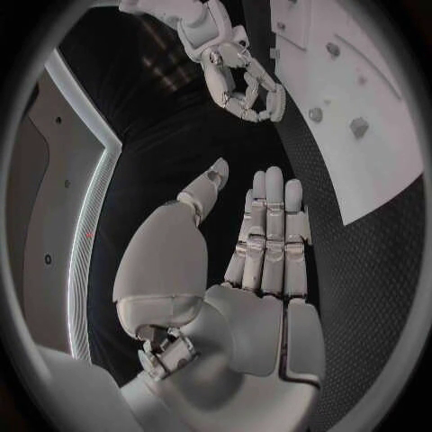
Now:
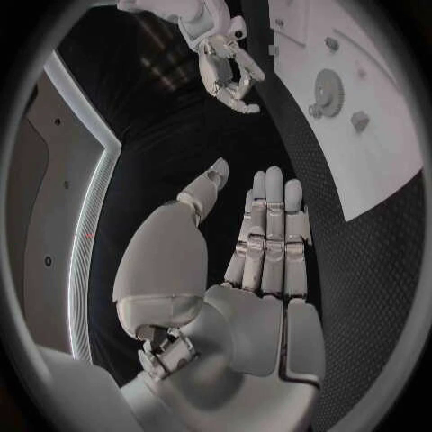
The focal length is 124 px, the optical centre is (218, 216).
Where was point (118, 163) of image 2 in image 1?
[118, 163]
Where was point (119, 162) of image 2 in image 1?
[119, 162]
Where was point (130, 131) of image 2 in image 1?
[131, 131]
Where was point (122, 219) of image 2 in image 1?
[122, 218]
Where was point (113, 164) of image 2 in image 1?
[114, 163]
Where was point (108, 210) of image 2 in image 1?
[108, 209]
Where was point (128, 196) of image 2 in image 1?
[128, 196]
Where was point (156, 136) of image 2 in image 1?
[156, 136]
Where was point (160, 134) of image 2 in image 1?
[161, 134]
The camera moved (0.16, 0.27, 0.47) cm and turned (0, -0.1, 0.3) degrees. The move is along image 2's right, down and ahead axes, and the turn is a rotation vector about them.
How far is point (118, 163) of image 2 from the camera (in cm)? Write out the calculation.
Match in image 1: (118, 163)
Lens distortion: too large to triangulate
Depth by eye ≈ 128.8 cm
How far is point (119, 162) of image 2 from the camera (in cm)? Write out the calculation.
Match in image 1: (119, 162)
Lens distortion: too large to triangulate
Depth by eye ≈ 128.7 cm
